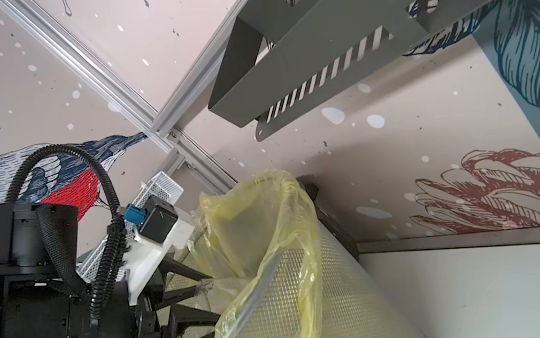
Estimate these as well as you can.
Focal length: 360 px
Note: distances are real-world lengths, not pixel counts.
* **range the point at (x=518, y=84) to the point at (x=528, y=247):** 18.9 cm
* **camera proximity the point at (x=229, y=284) vs the point at (x=32, y=62):** The point at (x=229, y=284)
* **distant one of the point at (x=514, y=152), the point at (x=419, y=219):** The point at (x=419, y=219)
* **measured depth of the point at (x=528, y=247):** 43.8 cm
